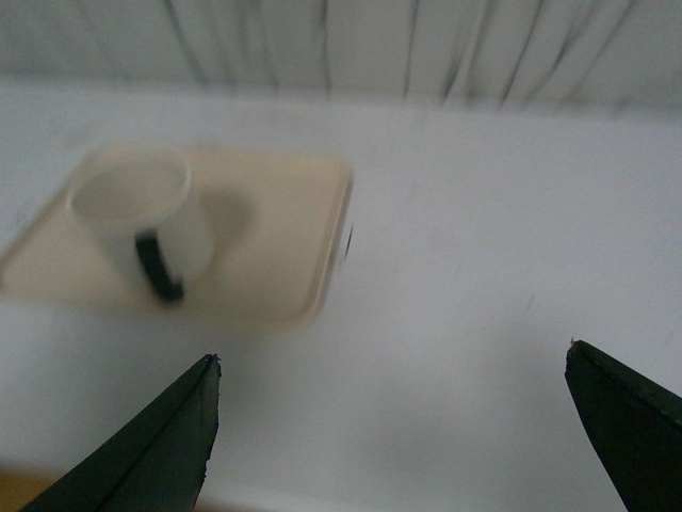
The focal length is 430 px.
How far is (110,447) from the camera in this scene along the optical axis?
0.228 feet

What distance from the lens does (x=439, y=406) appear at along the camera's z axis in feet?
1.024

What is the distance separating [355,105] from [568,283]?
1.191 feet

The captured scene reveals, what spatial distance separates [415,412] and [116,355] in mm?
241

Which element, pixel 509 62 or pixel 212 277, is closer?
pixel 212 277

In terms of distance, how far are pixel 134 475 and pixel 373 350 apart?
286 mm

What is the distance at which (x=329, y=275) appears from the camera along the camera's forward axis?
0.396 meters

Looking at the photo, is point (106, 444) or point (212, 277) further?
point (212, 277)

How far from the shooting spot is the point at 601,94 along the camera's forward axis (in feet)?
1.589

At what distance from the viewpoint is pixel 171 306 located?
1.210 ft

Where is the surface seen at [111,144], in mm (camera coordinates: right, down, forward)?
(-301, -152, 551)

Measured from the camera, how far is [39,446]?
0.982ft

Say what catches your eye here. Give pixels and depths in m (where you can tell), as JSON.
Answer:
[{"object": "plate", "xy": [278, 245], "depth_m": 0.421}, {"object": "mug", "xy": [144, 219]}]

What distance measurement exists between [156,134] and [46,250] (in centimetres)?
22.1

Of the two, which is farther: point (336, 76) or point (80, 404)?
point (336, 76)

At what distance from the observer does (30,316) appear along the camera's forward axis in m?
0.368

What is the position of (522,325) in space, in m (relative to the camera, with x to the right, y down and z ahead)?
(0.154, 0.055, 0.359)

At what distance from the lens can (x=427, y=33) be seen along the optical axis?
1.462ft
